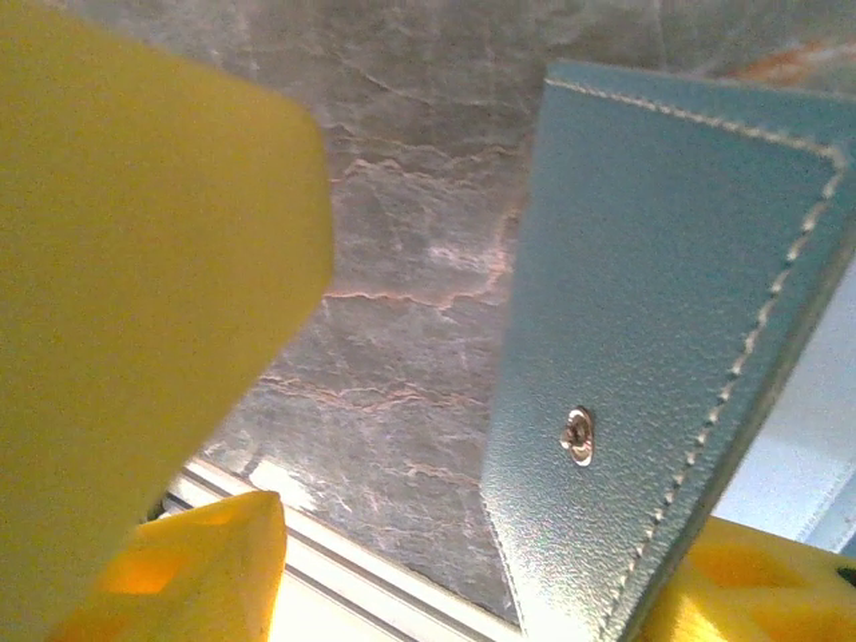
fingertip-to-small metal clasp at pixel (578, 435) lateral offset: Right by 0.022 meters
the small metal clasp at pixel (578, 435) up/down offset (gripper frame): Up by 0.020 meters
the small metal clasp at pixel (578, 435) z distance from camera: 0.082 meters
